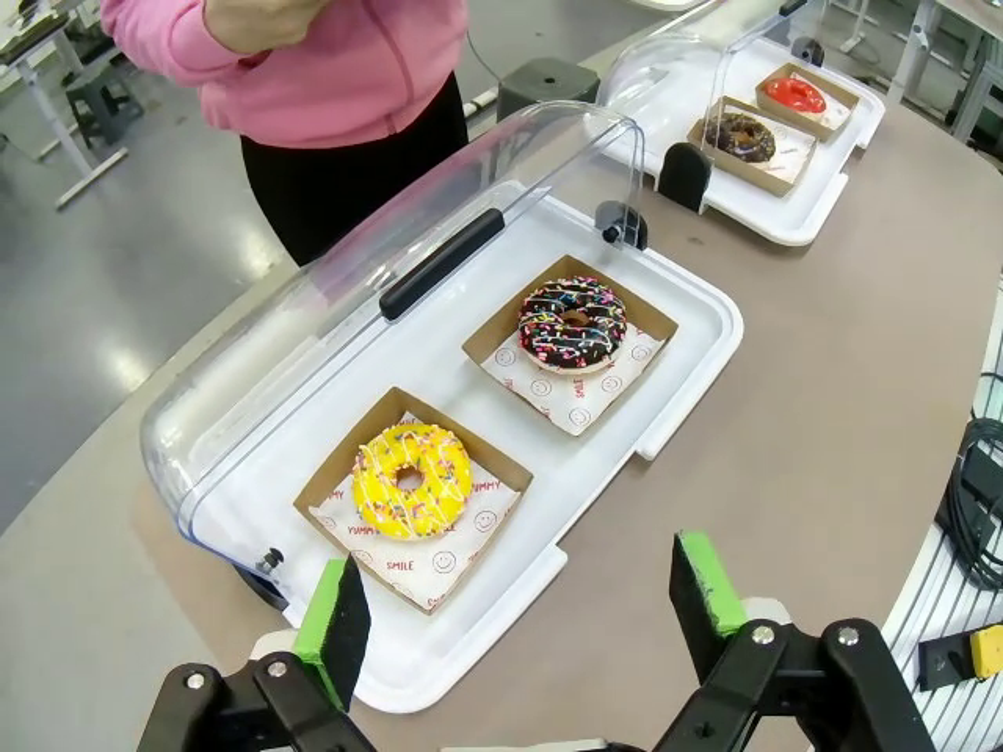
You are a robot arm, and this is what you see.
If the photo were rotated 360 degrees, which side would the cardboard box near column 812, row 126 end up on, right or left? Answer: right
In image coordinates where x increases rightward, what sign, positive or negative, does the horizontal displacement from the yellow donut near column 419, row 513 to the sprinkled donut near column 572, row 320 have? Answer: positive
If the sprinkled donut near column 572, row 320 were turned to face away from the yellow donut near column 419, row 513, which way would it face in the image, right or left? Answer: right
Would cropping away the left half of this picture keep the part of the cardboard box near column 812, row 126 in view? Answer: yes
